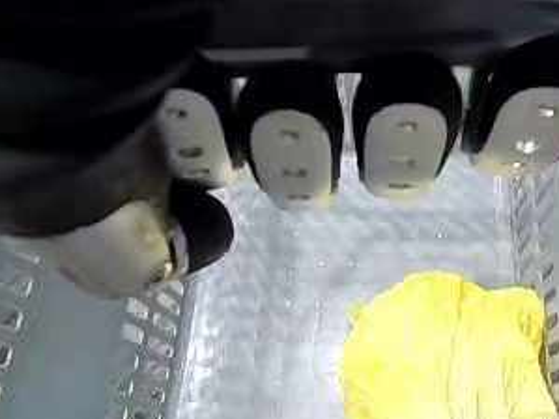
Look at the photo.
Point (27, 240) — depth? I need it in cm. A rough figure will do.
Depth: 8 centimeters.

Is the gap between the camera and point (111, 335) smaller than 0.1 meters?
Nope

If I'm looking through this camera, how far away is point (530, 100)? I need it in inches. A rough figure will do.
That's 3 inches.

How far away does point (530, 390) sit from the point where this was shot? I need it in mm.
244 millimeters, roughly.

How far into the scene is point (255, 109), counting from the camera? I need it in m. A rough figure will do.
It's about 0.09 meters away.

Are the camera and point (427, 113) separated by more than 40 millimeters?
Yep

